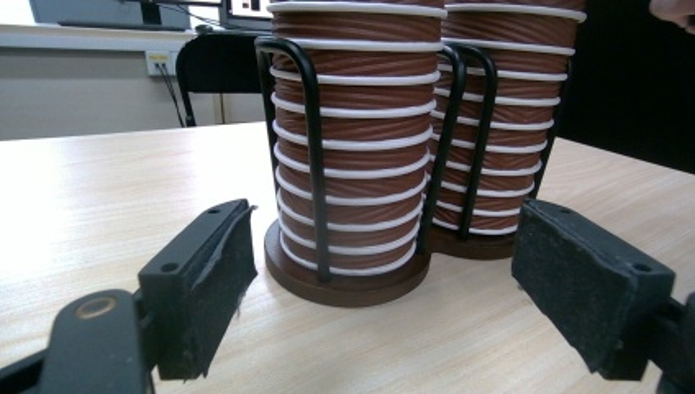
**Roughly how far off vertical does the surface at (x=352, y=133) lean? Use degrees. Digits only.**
9

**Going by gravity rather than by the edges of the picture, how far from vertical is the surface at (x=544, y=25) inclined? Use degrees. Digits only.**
12

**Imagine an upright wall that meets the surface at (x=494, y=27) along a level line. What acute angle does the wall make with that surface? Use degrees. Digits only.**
12

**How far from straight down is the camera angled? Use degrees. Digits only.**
65

